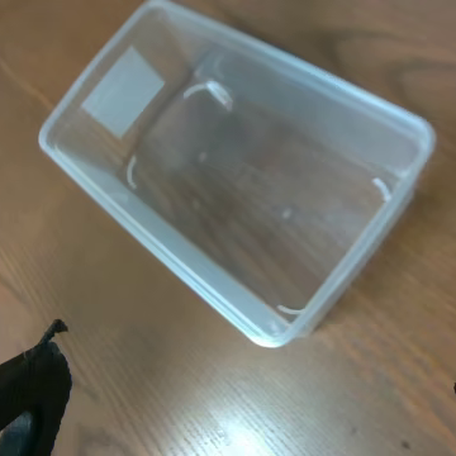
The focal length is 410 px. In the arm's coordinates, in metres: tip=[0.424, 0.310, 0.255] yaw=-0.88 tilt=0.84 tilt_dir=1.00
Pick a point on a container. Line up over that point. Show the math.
Container: pixel (248, 162)
Going straight down, the gripper lands at: (367, 380)
Gap right in the image ≈ -0.100 m
Gap up in the image ≈ 0.210 m
Image right, in the arm's axes = (cos(yaw), sin(yaw)) = (cos(-0.88), sin(-0.88)) = (0.637, -0.771)
Image up, in the arm's axes = (-sin(yaw), cos(yaw)) = (0.771, 0.637)
Move = gap right × image right + gap up × image up = -0.100 × (0.637, -0.771) + 0.210 × (0.771, 0.637) = (0.098, 0.211) m
Target = tip + move = (0.424, 0.310) + (0.098, 0.211) = (0.522, 0.521) m
Length of the move = √(0.098² + 0.211²) = 0.233 m
Lined up before the move (within 0.02 m)? 0.233 ≥ 0.02, so no
